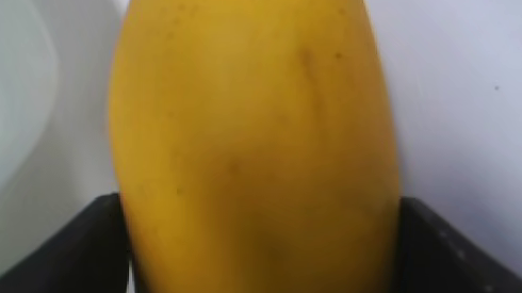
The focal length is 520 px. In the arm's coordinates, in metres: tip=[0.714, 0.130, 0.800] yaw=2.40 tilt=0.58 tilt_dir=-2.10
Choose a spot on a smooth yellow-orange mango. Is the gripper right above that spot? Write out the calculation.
Smooth yellow-orange mango: pixel (254, 136)
Going straight down, the gripper lands at: (255, 233)
Error right in the image: about 0.004 m
Error up in the image: about 0.018 m
Image right, in the arm's axes = (cos(yaw), sin(yaw)) = (cos(2.40), sin(2.40)) = (-0.737, 0.675)
Image up, in the arm's axes = (-sin(yaw), cos(yaw)) = (-0.675, -0.737)
Move = error right * image right + error up * image up = 0.004 * (-0.737, 0.675) + 0.018 * (-0.675, -0.737) = (-0.015, -0.011) m
Target = tip + move = (0.714, 0.130) + (-0.015, -0.011) = (0.699, 0.119) m
Distance to move = sqrt((-0.015)^2 + (-0.011)^2) = 0.019 m
Lined up (within 0.02 m)? 0.019 < 0.02, so yes
